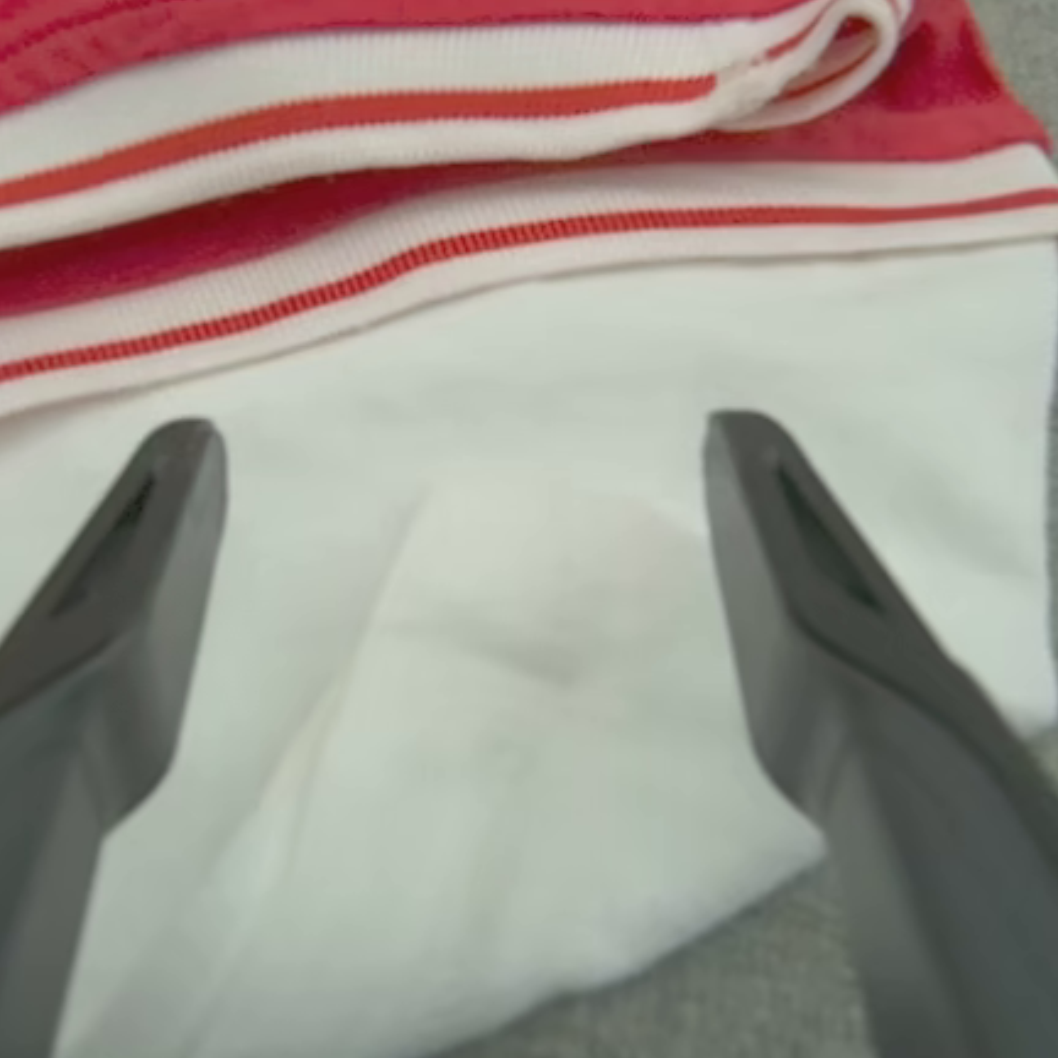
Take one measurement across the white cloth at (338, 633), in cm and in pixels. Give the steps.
Real size ~ 6.8 cm
Edges: (265, 360), (448, 1044)
Size in the image = sqrt((448 - 265)**2 + (1044 - 360)**2) = 708 px
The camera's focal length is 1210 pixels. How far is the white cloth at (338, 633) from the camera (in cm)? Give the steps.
Distance = focal length * real size / size in the image = 1210 * 6.8 / 708 = 11.6 cm
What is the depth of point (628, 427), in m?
0.13
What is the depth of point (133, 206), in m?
0.13
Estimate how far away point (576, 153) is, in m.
0.13
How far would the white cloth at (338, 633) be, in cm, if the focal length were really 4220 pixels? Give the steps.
Distance = focal length * real size / size in the image = 4220 * 6.8 / 708 = 40.5 cm
